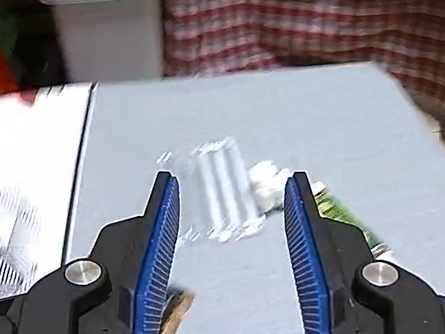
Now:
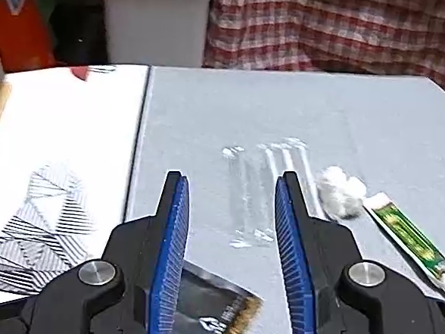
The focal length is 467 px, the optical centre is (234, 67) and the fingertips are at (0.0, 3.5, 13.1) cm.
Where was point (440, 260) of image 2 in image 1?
[374, 245]
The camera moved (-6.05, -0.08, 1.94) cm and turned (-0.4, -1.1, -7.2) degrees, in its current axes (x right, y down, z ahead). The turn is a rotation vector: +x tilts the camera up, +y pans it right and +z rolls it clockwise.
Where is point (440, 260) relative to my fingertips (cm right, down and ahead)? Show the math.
Match in image 1: (374, 245)
Lens distortion: too large to triangulate
Estimated depth: about 31.0 cm
Right of the camera: about 15.7 cm
Down from the camera: about 14.8 cm
From the fingertips = (right, down, depth) - fingertips = (15.7, 14.8, 31.0) - (0.0, 3.5, 13.1) = (15.7, 11.3, 17.9) cm
Between the fingers? no
